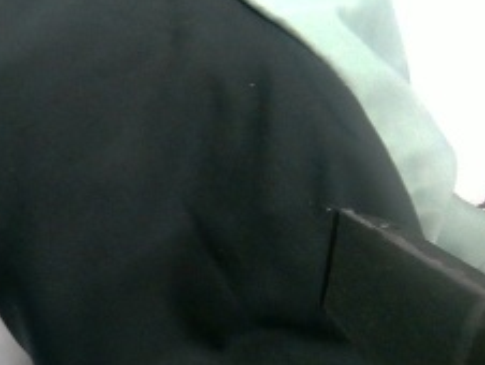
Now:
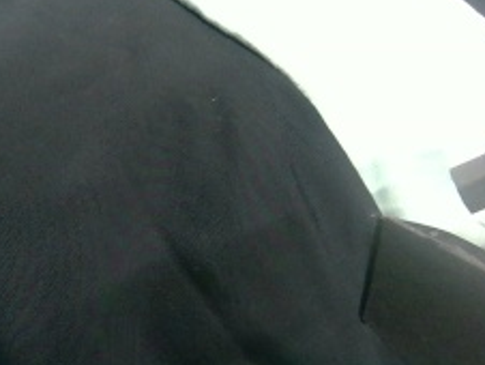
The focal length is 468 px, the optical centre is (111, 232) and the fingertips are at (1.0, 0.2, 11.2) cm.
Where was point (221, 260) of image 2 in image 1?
[244, 239]
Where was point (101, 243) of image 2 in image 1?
[135, 221]
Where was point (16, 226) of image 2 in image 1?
[58, 202]
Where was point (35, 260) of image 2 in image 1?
[74, 236]
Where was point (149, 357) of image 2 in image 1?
[171, 327]
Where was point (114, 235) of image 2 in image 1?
[147, 213]
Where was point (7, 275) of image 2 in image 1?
[48, 250]
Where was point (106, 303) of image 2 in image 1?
[136, 277]
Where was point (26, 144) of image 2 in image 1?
[69, 125]
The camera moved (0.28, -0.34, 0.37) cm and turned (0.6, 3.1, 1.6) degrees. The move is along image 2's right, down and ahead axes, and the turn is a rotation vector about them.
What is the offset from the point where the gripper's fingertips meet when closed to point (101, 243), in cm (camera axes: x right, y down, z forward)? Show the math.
Same point in image 1: (135, 221)
Lens distortion: small, but there's too little parallax to triangulate reliably
Depth by eye ~ 12.3 cm
Right of the camera = (x - centre x) * depth / focal length = (101 - 111) * 12.3 / 468 = -0.3 cm
Down from the camera = (y - centre y) * depth / focal length = (243 - 232) * 12.3 / 468 = 0.3 cm
Offset = (right, down, depth) - fingertips = (-0.3, 0.3, 12.3) - (1.0, 0.2, 11.2) = (-1.3, 0.1, 1.1) cm
If I closed now, would that point be between the fingertips? maybe
